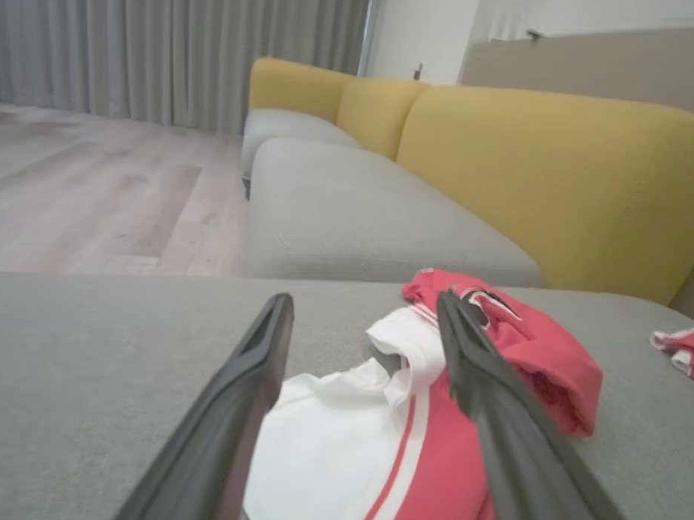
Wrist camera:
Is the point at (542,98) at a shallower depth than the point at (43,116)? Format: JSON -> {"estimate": true}
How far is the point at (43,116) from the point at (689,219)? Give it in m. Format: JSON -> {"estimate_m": 3.58}
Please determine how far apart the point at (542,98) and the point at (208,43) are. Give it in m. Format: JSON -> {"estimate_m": 3.02}
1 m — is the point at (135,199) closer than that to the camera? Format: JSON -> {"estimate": false}
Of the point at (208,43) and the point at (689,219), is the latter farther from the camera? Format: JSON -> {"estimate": false}
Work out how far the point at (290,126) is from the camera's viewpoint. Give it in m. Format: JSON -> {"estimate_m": 1.84}
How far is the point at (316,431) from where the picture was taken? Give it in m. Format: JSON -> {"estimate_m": 0.22}
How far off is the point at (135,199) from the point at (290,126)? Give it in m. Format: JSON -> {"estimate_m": 0.78}
